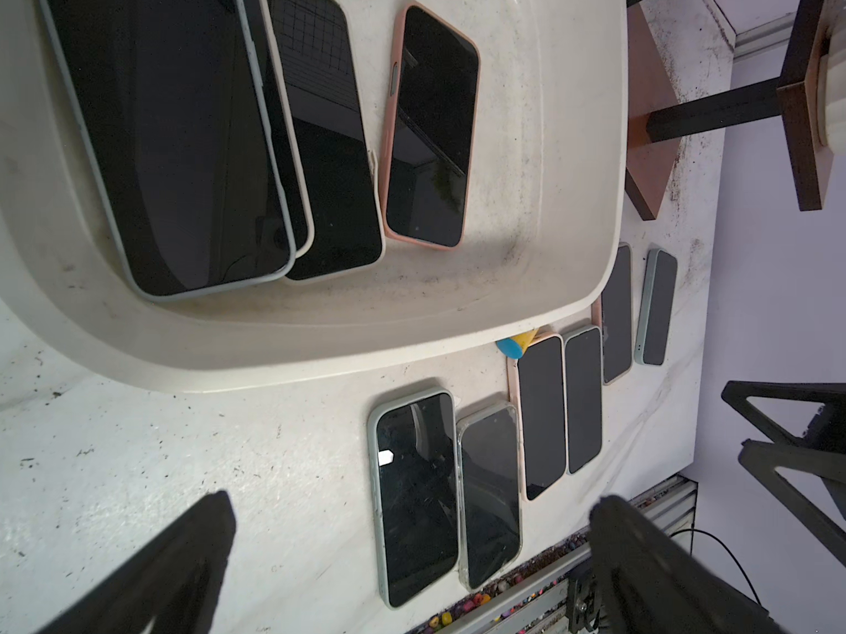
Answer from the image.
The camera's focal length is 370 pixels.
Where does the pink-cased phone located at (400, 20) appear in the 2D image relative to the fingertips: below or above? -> Above.
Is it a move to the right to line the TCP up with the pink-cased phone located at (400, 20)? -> no
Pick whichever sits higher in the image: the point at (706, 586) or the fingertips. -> The fingertips.
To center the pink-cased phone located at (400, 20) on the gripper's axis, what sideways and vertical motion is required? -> Left 1.0 cm; up 13.5 cm.
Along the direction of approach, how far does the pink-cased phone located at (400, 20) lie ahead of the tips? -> Approx. 24.8 cm.
